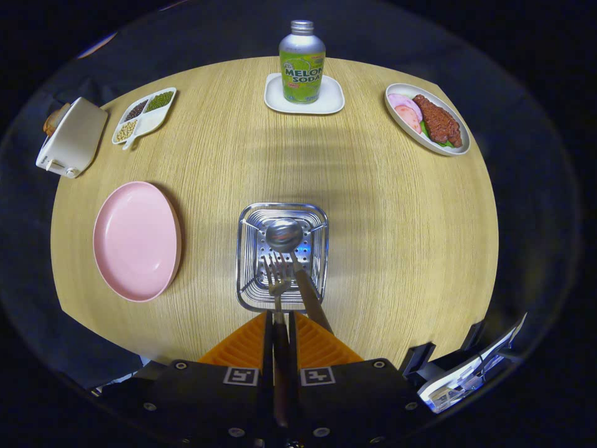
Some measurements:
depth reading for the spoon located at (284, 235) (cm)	25.6
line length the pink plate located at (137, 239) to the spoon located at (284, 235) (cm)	24.1
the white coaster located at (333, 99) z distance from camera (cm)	28.9
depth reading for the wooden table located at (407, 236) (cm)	26.7
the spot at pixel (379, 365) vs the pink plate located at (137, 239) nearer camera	spot at pixel (379, 365)
